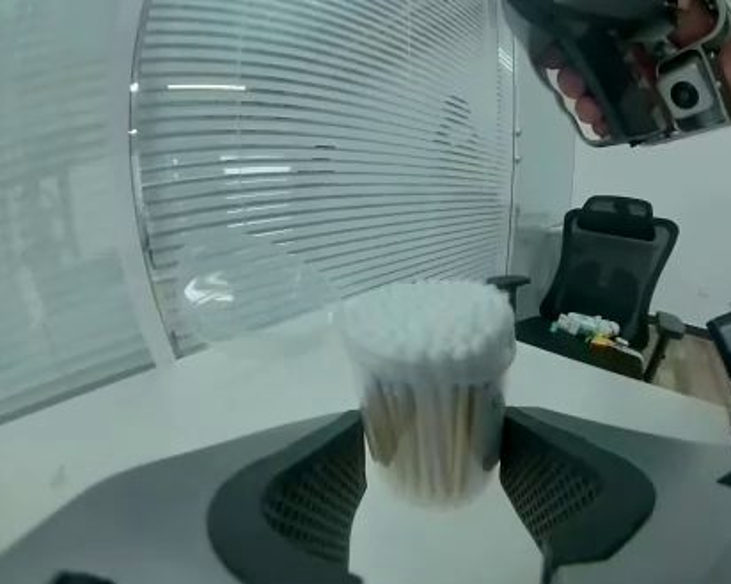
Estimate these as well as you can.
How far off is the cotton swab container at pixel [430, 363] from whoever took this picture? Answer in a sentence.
The cotton swab container at pixel [430, 363] appears at a camera distance of 6.0 centimeters.

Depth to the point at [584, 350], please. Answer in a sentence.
Along the camera's viewing axis, the point at [584, 350] is 70.8 centimeters out.

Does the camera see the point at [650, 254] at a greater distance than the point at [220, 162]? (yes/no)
yes

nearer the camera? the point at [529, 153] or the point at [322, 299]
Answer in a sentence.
The nearer to the camera, of the point at [529, 153] and the point at [322, 299], is the point at [322, 299].

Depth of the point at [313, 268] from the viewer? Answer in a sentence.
The distance from the camera to the point at [313, 268] is 50.0 centimeters.

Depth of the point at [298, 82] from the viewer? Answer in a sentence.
Along the camera's viewing axis, the point at [298, 82] is 38.5 centimeters out.

